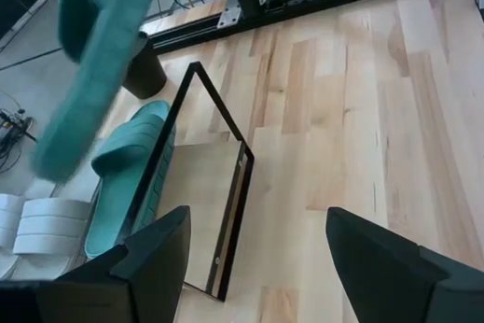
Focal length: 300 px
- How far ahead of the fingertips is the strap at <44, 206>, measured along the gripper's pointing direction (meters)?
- 0.248 m in the pointing direction.
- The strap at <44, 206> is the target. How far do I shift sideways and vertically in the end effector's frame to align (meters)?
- Move the gripper 0.253 m left and 0.125 m down.
